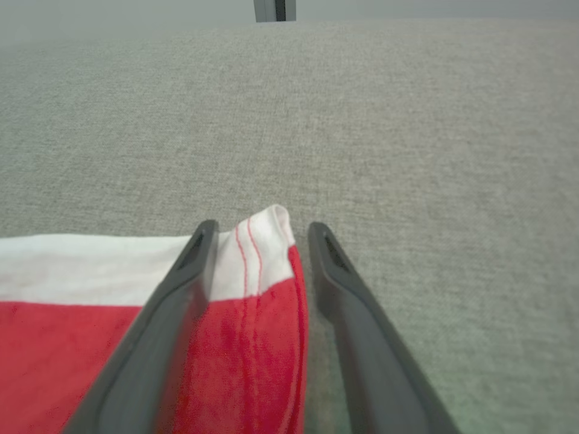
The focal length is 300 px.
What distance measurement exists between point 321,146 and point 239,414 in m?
0.104

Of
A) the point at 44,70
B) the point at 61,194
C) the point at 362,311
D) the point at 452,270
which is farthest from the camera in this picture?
the point at 44,70

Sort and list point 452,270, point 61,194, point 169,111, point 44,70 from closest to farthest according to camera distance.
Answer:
point 452,270 → point 61,194 → point 169,111 → point 44,70

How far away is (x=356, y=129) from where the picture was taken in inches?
5.42

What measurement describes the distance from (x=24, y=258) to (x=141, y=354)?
6.4 centimetres

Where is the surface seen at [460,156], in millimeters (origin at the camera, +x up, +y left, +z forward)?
(25, -69, 125)

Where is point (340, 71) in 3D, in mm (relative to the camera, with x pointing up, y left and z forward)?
(84, -29, 172)

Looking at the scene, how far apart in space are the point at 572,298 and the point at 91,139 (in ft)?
0.671

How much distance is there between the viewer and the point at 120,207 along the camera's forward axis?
11.5 cm

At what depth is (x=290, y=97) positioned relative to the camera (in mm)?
156

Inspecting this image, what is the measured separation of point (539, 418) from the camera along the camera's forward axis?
7.3 centimetres

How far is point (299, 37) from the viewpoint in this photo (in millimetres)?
210

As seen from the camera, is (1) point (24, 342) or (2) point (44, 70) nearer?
(1) point (24, 342)

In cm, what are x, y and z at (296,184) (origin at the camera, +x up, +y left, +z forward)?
(1.3, -0.2, 11.9)

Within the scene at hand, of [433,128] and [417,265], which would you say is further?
[433,128]

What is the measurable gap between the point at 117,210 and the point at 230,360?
77mm

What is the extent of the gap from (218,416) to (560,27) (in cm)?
31.2

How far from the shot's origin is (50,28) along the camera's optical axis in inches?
20.90

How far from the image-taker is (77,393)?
6.9 cm

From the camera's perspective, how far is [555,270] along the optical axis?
9.5 centimetres

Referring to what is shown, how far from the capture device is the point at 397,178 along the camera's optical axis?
119 mm

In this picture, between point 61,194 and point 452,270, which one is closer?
point 452,270

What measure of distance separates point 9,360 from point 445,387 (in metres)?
0.117
